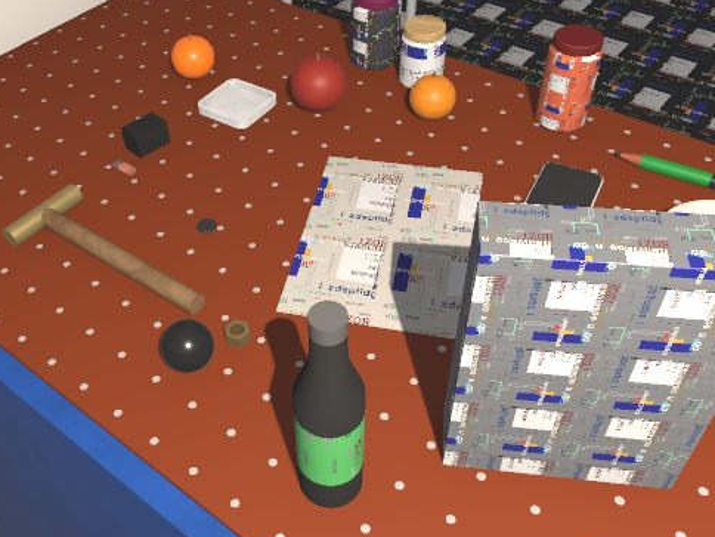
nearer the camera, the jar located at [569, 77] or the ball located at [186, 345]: The ball.
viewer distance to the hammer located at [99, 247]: 916 mm.
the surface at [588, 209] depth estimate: 586 mm.
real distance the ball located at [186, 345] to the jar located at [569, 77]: 630 mm.
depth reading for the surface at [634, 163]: 1069 mm.
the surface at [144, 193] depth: 1027 mm.
